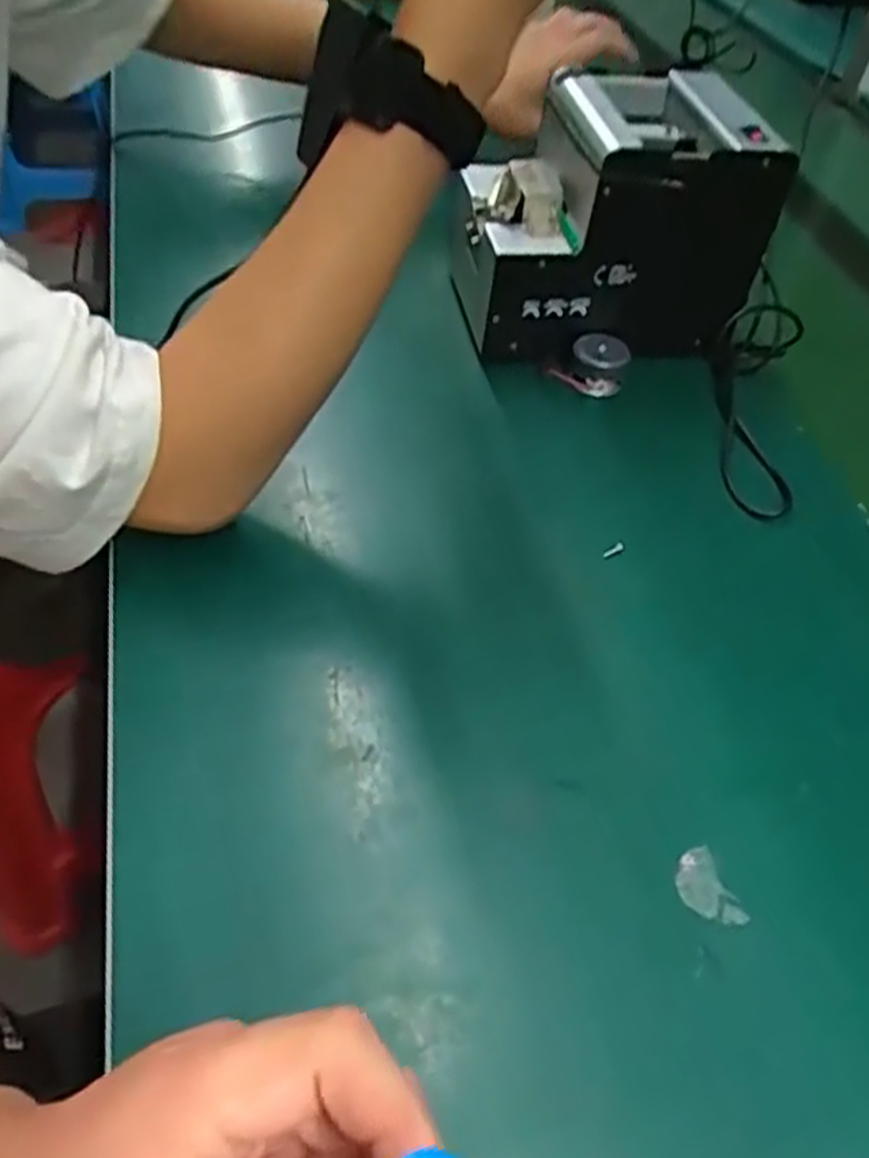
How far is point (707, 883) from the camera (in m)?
0.36
